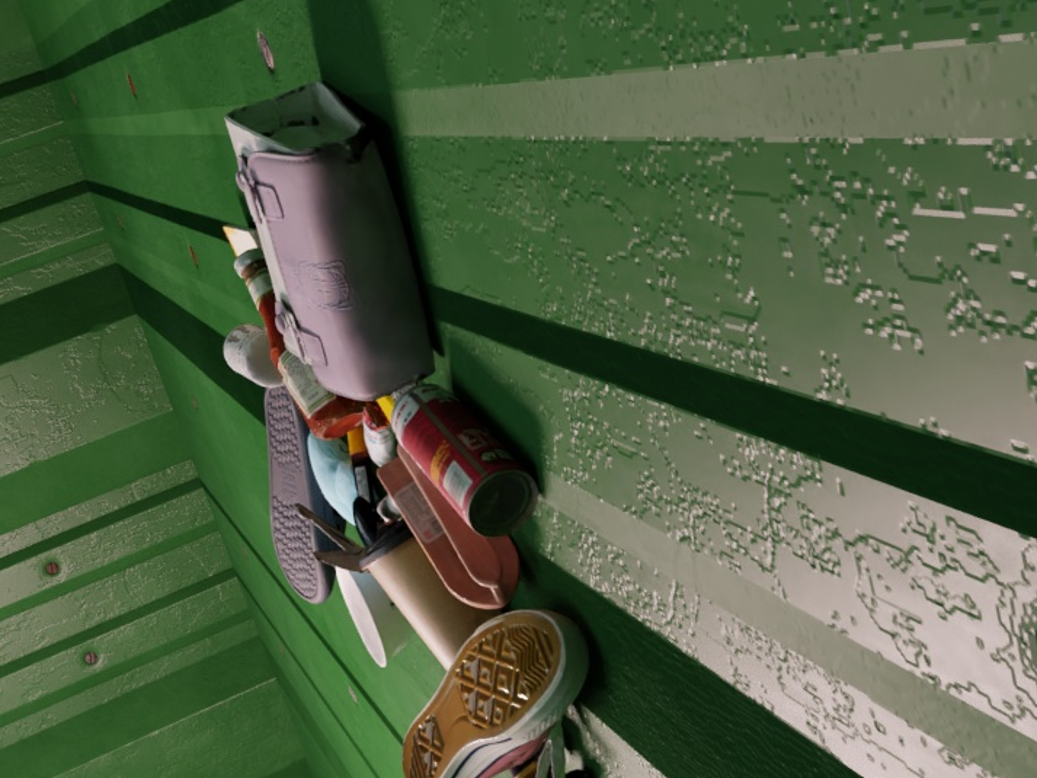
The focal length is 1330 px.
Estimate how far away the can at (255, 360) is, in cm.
143.0
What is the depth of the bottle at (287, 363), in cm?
128.2
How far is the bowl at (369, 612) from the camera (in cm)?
136.7
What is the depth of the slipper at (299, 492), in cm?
148.0
